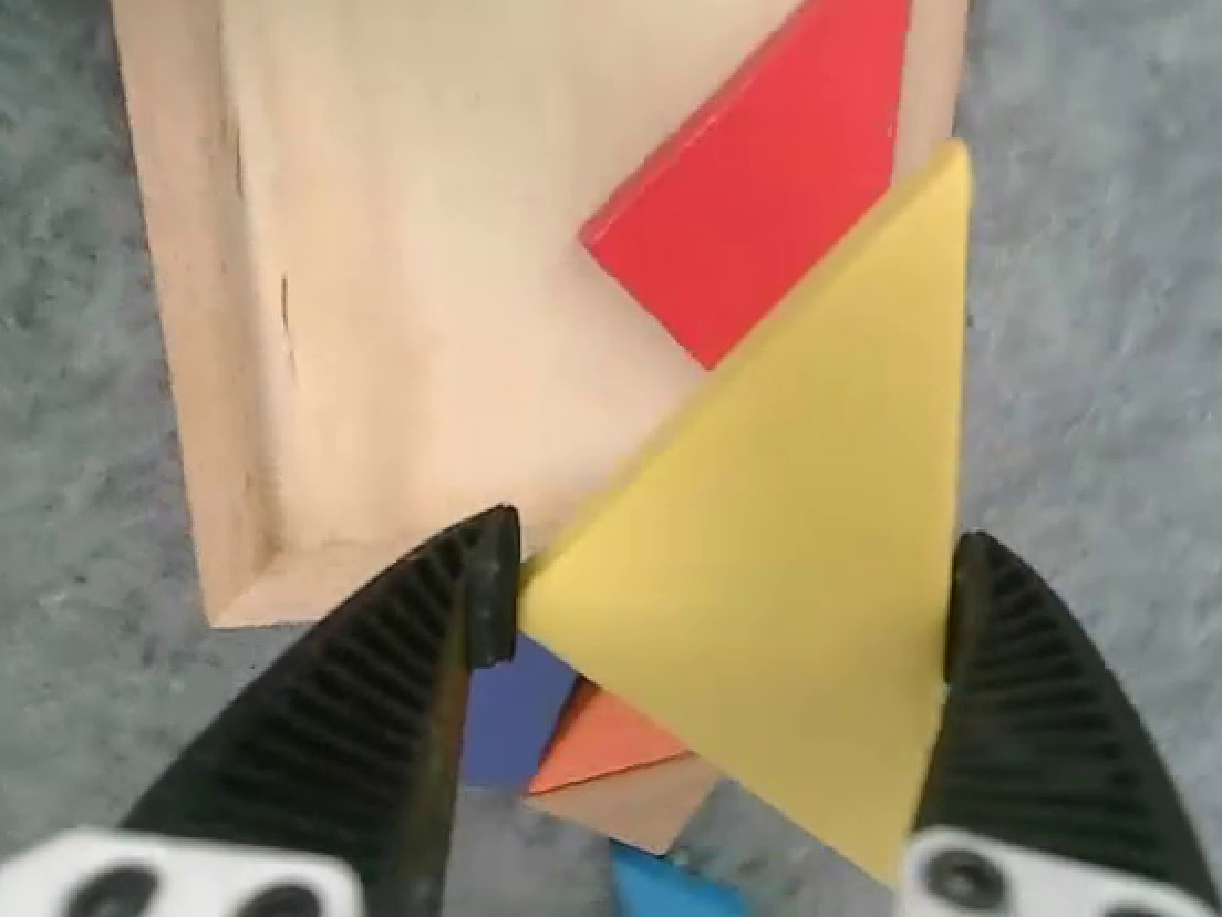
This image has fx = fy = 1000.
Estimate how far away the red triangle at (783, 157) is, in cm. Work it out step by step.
Actual size ~ 6.1 cm
Edge pixels: (643, 302), (907, 30)
Size in pixels = sqrt((907 - 643)**2 + (302 - 30)**2) = 379 px
Distance = focal length * actual size / size in pixels = 1000 * 6.1 / 379 = 16.1 cm
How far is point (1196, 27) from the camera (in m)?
0.185
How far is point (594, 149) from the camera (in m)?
0.161
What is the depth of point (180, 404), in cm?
15.2
